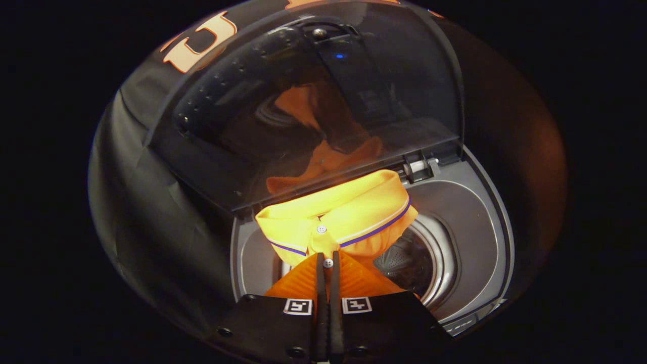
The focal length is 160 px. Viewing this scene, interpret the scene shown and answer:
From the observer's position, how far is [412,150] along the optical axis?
17.8cm

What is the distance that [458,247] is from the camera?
0.145 metres

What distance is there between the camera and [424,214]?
7.94 inches

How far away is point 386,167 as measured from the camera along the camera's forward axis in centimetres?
19.3

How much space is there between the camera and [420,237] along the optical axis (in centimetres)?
19.1

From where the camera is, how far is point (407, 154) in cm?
18.1

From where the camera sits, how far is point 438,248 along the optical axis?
0.545 ft

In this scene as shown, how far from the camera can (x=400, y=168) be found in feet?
0.629

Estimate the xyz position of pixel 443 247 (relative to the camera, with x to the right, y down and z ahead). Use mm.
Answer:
(155, 97, 162)

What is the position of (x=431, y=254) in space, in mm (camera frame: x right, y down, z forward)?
(142, 111, 168)

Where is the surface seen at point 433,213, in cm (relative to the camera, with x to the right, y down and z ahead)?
(15.0, 4.8, 19.3)

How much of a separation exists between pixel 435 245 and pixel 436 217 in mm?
45

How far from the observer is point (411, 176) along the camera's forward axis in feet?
0.598
